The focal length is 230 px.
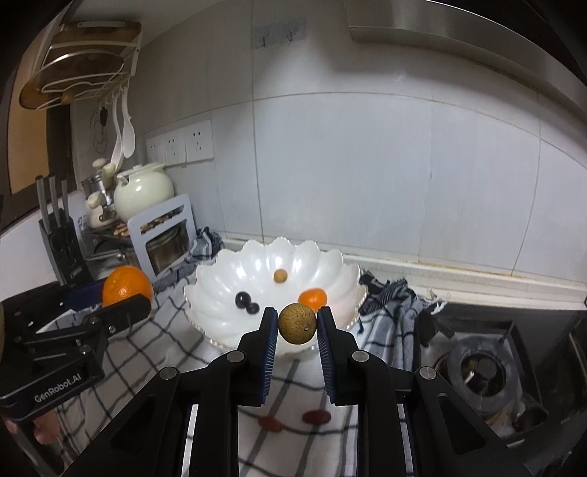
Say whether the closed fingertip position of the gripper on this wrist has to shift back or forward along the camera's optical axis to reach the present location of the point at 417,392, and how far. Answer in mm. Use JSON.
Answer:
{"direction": "back", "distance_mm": 71}

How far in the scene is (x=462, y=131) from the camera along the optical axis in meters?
0.27

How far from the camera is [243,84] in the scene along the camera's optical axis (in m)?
0.35

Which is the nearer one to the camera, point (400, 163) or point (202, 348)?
point (202, 348)

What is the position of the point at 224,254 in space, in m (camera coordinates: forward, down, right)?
(0.424, 0.005, -0.141)

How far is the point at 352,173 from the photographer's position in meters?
0.38

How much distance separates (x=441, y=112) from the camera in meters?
0.27

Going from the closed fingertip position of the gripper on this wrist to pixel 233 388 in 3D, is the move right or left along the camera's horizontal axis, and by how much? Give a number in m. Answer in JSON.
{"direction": "left", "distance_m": 0.023}

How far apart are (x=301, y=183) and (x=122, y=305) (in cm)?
37.6

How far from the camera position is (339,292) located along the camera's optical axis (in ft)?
1.25

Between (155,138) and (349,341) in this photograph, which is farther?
(155,138)

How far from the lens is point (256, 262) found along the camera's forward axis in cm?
44.9

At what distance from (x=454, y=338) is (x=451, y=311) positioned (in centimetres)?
10.9

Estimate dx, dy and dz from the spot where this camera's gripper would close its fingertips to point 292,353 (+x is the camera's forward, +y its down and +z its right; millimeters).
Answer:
(105, 76, -5)

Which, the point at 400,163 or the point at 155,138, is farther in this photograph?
the point at 155,138

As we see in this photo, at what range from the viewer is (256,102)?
0.37m

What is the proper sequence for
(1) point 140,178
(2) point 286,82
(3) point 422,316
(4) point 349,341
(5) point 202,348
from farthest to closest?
(1) point 140,178 → (2) point 286,82 → (5) point 202,348 → (3) point 422,316 → (4) point 349,341

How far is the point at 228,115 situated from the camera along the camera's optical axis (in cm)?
39.7

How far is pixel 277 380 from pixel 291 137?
1.317 feet

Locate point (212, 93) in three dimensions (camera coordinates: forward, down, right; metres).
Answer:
(0.379, -0.347, -0.184)

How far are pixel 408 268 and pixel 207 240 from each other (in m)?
0.45

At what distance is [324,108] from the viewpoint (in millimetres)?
339

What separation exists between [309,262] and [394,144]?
0.899ft

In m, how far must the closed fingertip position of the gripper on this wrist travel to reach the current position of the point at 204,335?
0.17

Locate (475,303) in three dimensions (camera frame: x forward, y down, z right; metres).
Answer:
(0.346, 0.105, 0.364)

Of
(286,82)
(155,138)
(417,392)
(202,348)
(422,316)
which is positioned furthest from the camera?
(155,138)

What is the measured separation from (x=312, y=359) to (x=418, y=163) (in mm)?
359
